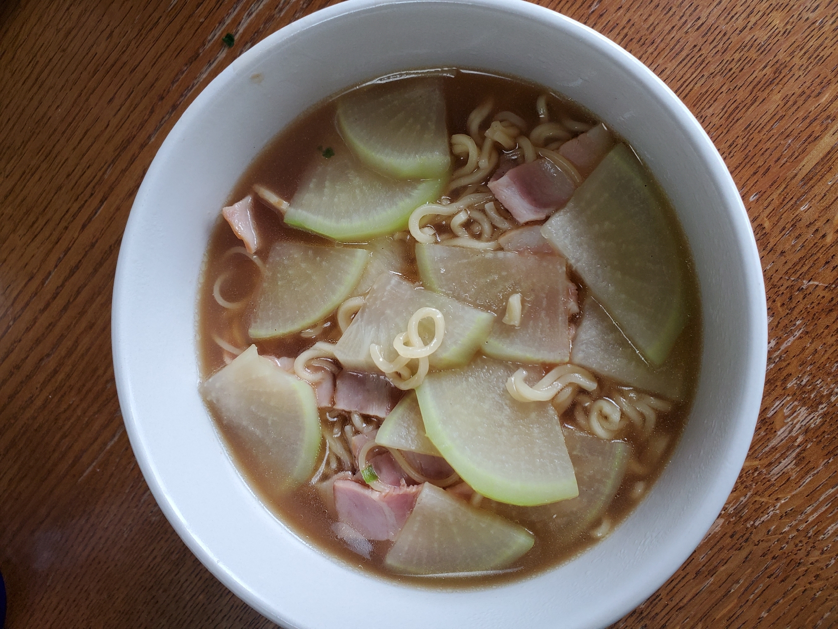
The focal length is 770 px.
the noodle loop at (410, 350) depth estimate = 21.5 centimeters
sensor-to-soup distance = 21.9 centimeters
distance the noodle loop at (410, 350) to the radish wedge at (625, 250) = 6.6 centimeters
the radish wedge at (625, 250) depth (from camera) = 21.6 centimeters
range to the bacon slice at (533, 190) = 22.7 centimeters
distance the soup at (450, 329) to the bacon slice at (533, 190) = 4.8 centimeters
